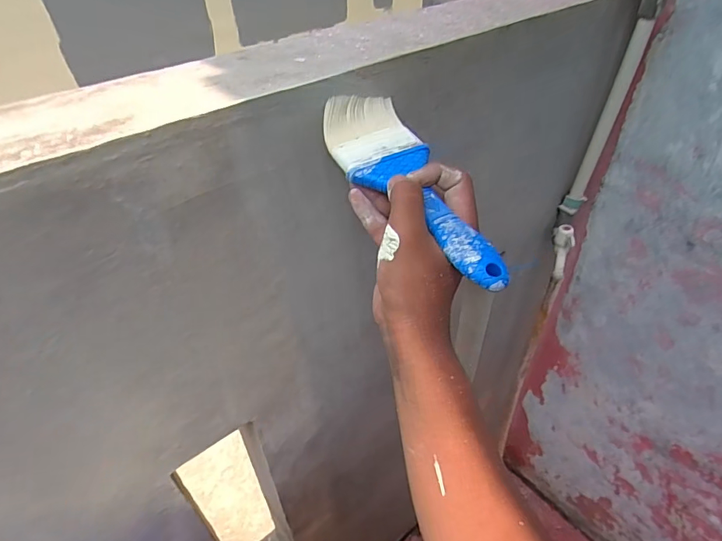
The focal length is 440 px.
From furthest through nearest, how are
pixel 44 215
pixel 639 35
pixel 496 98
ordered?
pixel 639 35 > pixel 496 98 > pixel 44 215

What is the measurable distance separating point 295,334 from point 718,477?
1.01 metres

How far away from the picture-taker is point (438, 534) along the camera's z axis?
30.4cm

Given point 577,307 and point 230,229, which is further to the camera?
point 577,307

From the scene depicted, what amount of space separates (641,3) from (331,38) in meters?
0.47

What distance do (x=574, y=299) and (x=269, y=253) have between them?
0.86 metres

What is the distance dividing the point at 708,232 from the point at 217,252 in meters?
0.81

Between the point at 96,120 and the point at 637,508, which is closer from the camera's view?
the point at 96,120

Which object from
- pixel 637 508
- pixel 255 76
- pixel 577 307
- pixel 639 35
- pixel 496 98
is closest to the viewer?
pixel 255 76

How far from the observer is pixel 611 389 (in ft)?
3.49

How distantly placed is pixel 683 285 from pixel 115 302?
92.3cm

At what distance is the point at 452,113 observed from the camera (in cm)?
51.0

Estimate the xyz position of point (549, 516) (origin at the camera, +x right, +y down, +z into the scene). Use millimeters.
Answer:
(646, 847, 1524)

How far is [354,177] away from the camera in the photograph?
346mm

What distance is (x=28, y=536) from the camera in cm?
41.5

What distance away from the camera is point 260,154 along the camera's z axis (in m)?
0.36

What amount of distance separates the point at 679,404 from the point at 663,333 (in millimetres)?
171

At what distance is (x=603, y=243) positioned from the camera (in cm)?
91.3

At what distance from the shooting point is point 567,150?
0.77m

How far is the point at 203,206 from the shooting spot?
1.152ft

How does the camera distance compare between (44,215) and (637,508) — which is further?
(637,508)

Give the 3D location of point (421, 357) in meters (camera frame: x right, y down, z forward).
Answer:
(0.040, 0.058, 0.297)

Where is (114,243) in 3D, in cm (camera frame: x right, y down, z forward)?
(-17.9, -2.0, 32.2)
